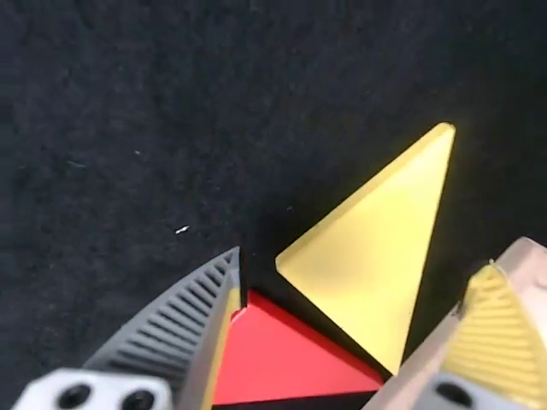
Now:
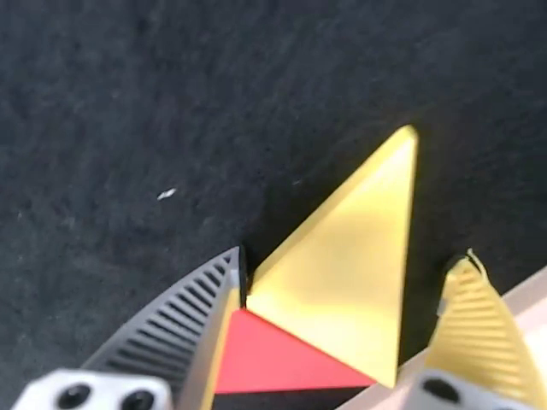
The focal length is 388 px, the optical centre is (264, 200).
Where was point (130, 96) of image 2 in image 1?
[150, 153]
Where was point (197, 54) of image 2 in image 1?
[202, 115]
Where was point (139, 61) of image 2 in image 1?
[157, 126]
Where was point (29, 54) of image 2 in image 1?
[66, 128]
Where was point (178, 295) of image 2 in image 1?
on the gripper
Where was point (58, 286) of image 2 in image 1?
[85, 329]
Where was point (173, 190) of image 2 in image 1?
[187, 227]
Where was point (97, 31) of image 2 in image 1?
[123, 106]
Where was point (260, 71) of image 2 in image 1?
[252, 123]
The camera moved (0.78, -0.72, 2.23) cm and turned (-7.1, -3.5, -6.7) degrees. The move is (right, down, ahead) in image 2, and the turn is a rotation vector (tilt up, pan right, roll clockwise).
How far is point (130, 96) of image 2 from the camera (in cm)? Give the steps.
Same point in image 1: (150, 153)
Lens distortion: small
With the camera's turn undone = (150, 153) rotated by (7.1, 3.5, 6.7) degrees = (182, 93)
Shift in x = 182 - 130 = 52 px
Pixels from centre = 182 - 264 = -82 px
Depth = (focal length × move right - pixels from centre × move ahead) / shift = (388 × 0.78 - (-82) × 2.23) / 52 = (302.64 - (-182.86)) / 52 = 485.5 / 52 = 9.3 cm
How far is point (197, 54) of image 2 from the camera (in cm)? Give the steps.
Same point in image 1: (202, 115)
Lens distortion: small
With the camera's turn undone = (202, 115) rotated by (7.1, 3.5, 6.7) degrees = (238, 58)
Shift in x = 238 - 197 = 41 px
Pixels from centre = 238 - 264 = -26 px
Depth = (focal length × move right - pixels from centre × move ahead) / shift = (388 × 0.78 - (-26) × 2.23) / 41 = (302.64 - (-57.98)) / 41 = 360.62 / 41 = 8.8 cm
